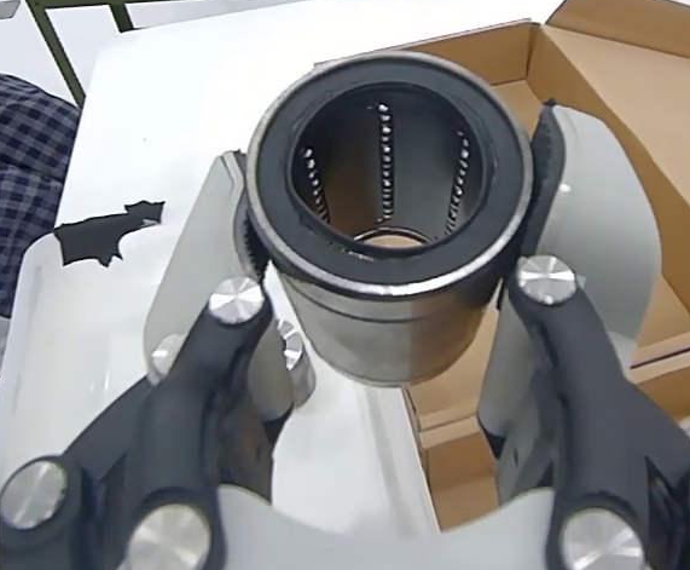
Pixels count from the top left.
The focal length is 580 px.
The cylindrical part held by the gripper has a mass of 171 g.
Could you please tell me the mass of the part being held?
171 g

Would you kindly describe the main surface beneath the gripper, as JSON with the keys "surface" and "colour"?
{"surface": "tabletop", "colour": "white"}

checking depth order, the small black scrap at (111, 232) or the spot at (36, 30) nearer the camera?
The small black scrap at (111, 232).

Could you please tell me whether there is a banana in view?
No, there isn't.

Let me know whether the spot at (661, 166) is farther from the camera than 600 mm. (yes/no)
No.

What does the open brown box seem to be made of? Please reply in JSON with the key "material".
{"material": "cardboard"}

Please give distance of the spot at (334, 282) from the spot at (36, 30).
2008 mm.

